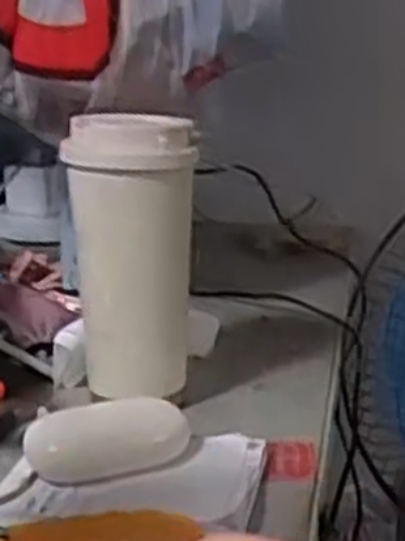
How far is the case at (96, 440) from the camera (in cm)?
58.6
